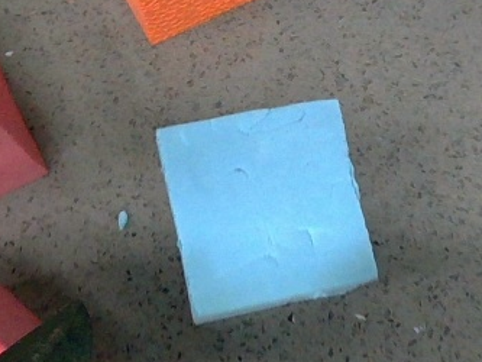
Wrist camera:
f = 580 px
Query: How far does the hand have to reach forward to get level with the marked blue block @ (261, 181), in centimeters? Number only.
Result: 8.5
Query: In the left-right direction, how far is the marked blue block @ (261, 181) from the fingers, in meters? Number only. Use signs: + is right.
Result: -0.014
